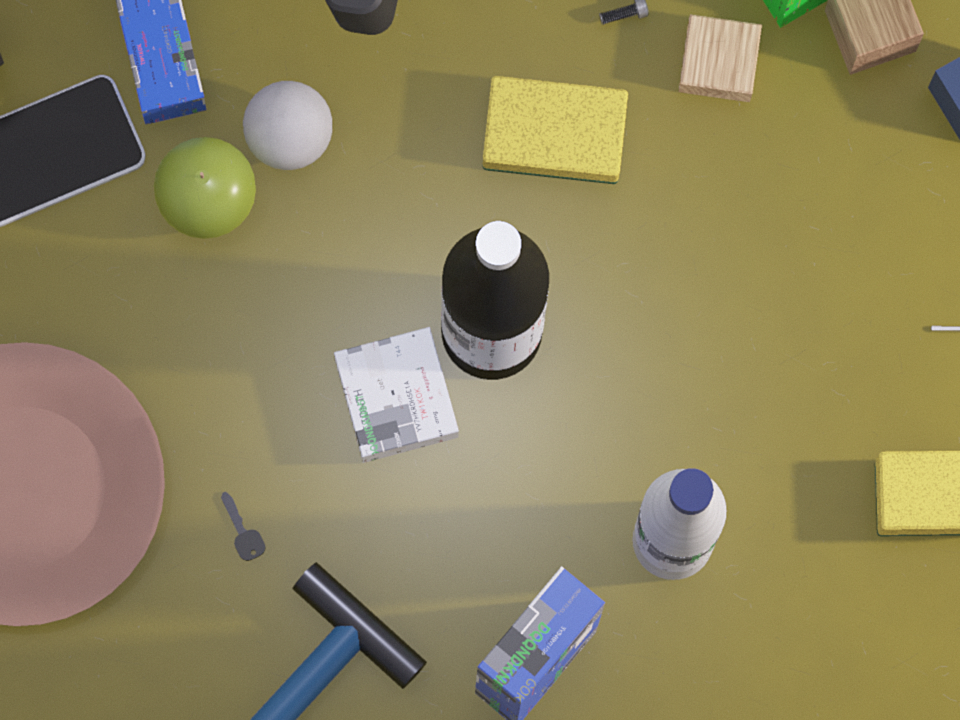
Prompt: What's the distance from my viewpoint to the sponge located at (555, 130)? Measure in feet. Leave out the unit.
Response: 10.5

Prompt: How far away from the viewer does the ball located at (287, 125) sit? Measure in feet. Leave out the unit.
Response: 10.4

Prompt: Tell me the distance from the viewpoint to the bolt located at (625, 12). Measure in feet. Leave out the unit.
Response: 10.6

